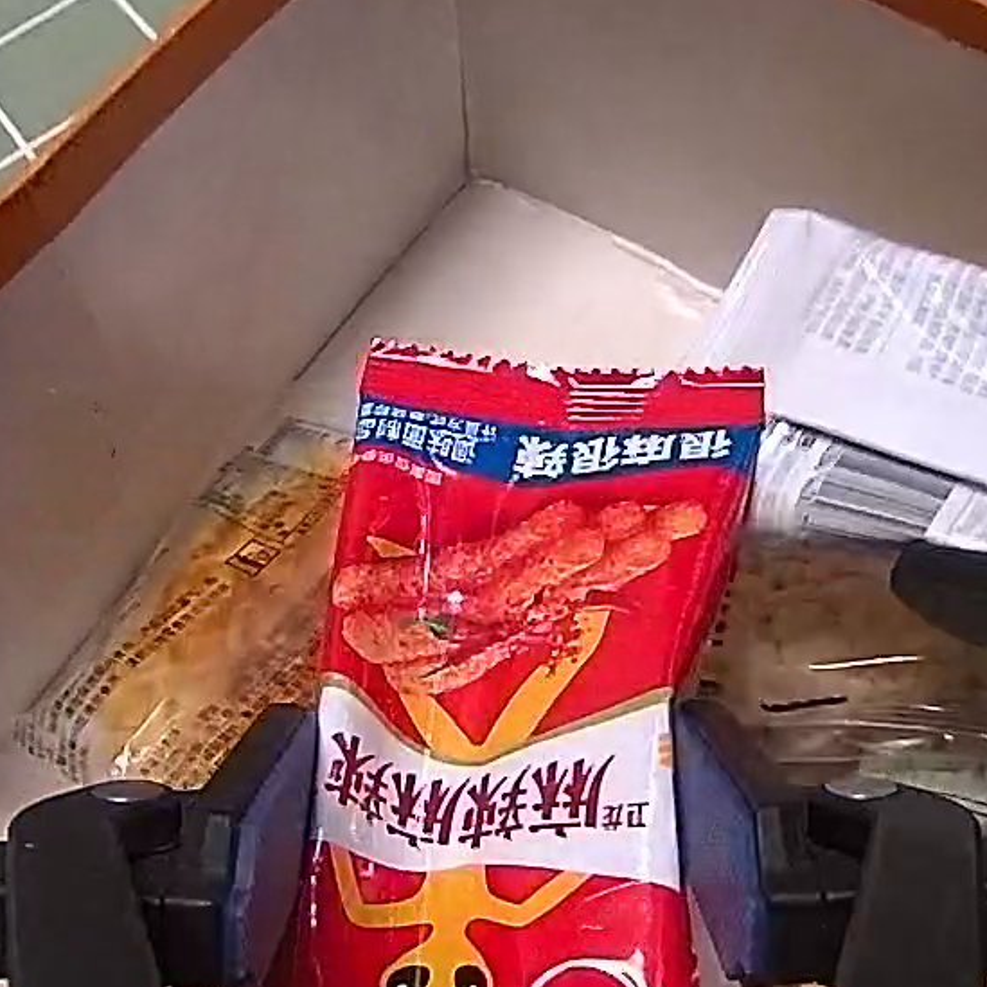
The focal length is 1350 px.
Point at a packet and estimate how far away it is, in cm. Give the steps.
Pixel: (518, 655)
Edges: (317, 715), (673, 746)
Apparent span = sqrt((673 - 317)^2 + (746 - 715)^2) = 357 px
Real span: about 4.1 cm
Distance = focal length * real span / apparent span = 1350 * 4.1 / 357 = 15.5 cm
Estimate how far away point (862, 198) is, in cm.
26.2
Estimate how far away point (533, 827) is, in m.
0.138
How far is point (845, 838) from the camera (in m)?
0.109
